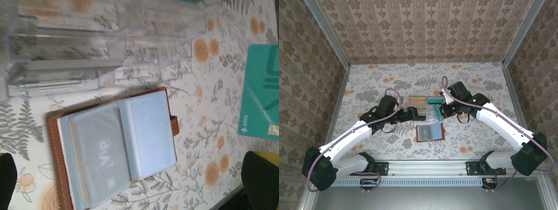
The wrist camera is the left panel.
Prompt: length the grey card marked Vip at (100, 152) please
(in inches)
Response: 3.6 in.

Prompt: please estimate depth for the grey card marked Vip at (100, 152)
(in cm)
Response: 24.0 cm.

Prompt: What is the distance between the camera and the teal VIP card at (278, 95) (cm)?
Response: 16.8 cm.

